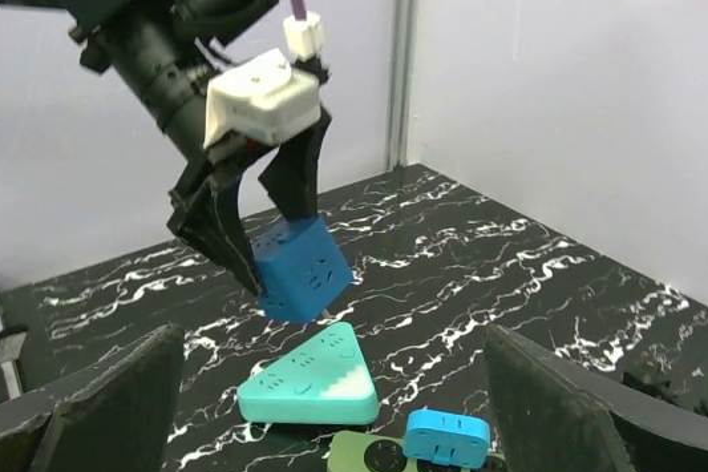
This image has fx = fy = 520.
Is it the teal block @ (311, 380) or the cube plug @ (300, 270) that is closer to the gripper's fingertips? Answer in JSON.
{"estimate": "cube plug"}
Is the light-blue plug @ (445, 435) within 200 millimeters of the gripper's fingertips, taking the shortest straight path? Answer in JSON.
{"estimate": false}
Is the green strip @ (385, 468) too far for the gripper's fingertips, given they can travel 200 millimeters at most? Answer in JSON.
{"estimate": true}
